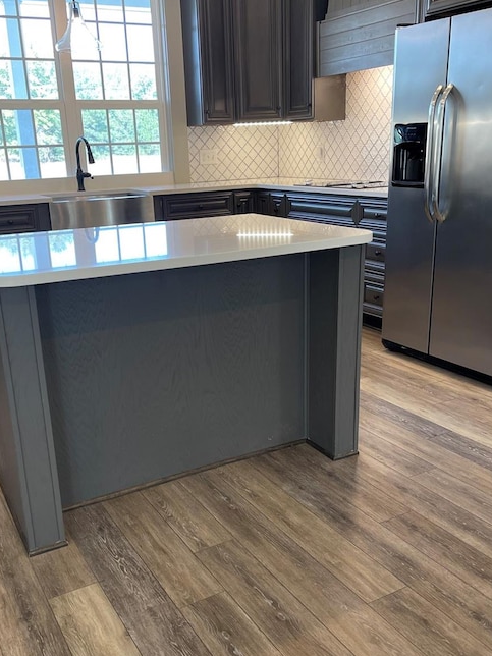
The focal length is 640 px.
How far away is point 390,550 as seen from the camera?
2.04m

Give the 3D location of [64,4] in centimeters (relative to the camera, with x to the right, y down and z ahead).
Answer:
(-138, -245, 493)

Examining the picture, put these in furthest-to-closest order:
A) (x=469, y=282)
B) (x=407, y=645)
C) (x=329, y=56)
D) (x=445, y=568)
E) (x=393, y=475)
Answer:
(x=329, y=56) → (x=469, y=282) → (x=393, y=475) → (x=445, y=568) → (x=407, y=645)

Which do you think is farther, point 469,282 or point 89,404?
point 469,282

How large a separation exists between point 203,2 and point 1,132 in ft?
6.09

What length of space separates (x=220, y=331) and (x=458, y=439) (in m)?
1.18

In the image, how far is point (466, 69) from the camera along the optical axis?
3173mm

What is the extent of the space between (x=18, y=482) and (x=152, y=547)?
1.59 ft

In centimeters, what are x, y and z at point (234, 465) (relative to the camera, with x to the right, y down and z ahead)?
(-5, 57, 262)

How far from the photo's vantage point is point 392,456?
266cm

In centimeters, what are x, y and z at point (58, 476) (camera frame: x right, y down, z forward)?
(-66, 52, 223)

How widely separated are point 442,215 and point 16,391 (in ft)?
7.86

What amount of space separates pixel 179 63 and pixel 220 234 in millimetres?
3394

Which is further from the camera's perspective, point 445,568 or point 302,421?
point 302,421

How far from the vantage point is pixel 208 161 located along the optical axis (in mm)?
5684

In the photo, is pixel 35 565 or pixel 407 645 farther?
pixel 35 565

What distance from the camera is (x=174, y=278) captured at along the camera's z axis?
2.35 m

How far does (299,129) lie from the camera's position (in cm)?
570

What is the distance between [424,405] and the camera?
3.17m

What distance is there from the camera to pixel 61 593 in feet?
6.15

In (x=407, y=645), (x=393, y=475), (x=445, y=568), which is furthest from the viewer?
(x=393, y=475)

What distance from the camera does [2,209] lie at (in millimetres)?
4415

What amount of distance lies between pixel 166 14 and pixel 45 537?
4.50 metres
